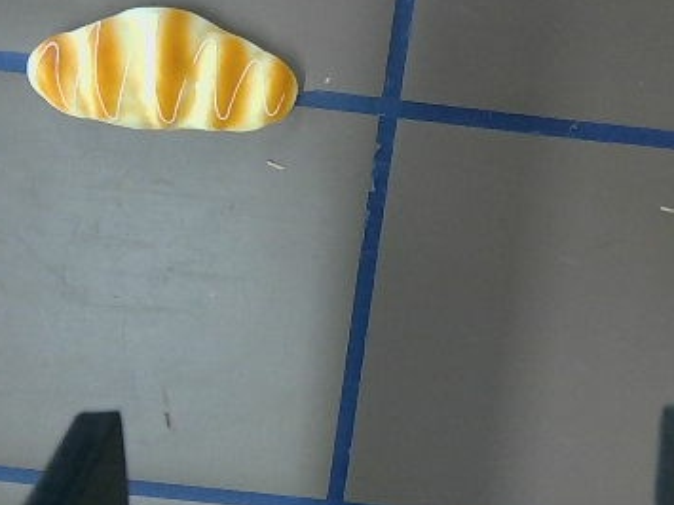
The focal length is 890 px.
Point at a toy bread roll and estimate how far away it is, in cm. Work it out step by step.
Location: (164, 74)
Endpoints: (27, 65), (295, 72)
Apparent span = sqrt((295 - 27)^2 + (72 - 65)^2) = 268 px
Real span: about 13.6 cm
Distance = focal length * real span / apparent span = 890 * 13.6 / 268 = 45.2 cm
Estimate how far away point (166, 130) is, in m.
0.479
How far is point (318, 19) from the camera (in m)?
0.468
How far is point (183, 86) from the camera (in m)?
0.443
